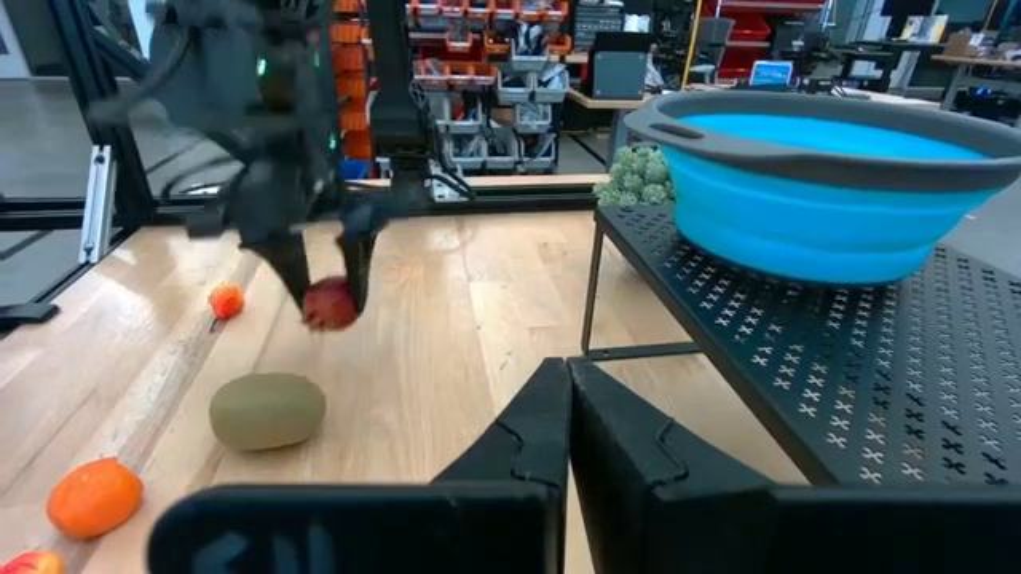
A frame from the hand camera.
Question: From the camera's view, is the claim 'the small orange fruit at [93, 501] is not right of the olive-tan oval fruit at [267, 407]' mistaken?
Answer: No

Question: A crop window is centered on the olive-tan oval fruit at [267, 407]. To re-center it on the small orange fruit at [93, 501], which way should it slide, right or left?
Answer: Left

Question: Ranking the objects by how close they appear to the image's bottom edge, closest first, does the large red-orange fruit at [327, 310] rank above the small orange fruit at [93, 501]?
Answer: No

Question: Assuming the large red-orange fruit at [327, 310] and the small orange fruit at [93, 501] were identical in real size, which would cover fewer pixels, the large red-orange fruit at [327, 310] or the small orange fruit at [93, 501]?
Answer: The large red-orange fruit

